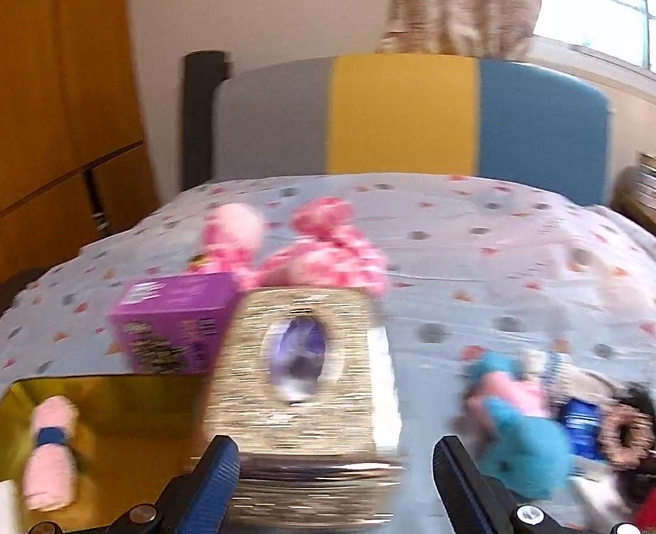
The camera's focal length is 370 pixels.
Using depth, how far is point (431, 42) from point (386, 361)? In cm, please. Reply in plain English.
Point (431, 42) and point (386, 361) are 105.1 centimetres apart.
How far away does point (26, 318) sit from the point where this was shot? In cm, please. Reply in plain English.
The distance between the lens and point (26, 318) is 51.1 centimetres.
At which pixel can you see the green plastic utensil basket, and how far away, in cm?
This image doesn't seem to have a green plastic utensil basket in it.
